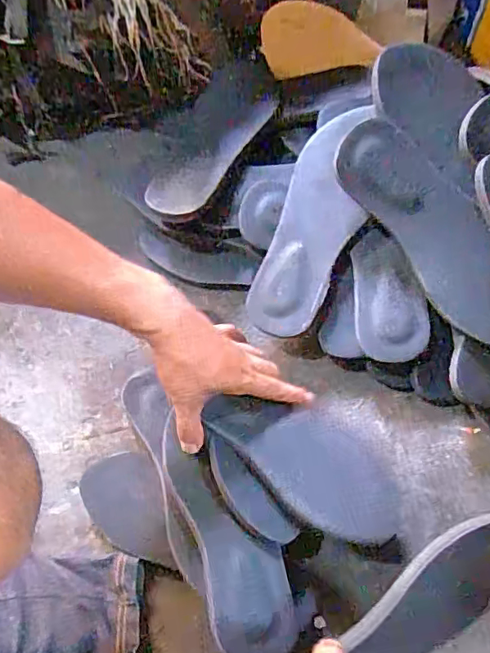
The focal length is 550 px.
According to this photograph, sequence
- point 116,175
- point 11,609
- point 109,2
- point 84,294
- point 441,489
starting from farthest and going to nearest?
1. point 116,175
2. point 109,2
3. point 441,489
4. point 11,609
5. point 84,294

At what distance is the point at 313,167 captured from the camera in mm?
573

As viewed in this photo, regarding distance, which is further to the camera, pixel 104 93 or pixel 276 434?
pixel 104 93

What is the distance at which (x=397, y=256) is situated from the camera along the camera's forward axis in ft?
1.795

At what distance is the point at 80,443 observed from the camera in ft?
1.820

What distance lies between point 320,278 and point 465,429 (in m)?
0.217

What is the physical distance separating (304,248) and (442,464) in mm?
263

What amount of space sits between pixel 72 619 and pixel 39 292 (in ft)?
0.970

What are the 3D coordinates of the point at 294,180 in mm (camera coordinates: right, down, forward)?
(51, -144, 580)

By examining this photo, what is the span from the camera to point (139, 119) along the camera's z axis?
682mm

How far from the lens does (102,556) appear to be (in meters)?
0.500

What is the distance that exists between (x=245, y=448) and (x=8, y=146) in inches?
17.92

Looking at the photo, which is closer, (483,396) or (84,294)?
(84,294)

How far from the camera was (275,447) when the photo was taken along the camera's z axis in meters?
0.509

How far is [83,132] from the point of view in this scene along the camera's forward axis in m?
0.683

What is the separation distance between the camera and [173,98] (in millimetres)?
679

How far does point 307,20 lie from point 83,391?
485 mm

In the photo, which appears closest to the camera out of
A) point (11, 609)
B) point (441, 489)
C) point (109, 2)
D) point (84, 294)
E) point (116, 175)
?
point (84, 294)

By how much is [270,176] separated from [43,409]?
0.339 metres

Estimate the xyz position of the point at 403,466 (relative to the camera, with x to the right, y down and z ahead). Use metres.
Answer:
(0.162, 0.144, 0.538)

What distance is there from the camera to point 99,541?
509 millimetres

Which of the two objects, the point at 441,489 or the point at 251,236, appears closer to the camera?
the point at 441,489

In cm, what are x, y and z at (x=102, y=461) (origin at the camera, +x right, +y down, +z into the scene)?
(-14.3, 13.8, 54.1)
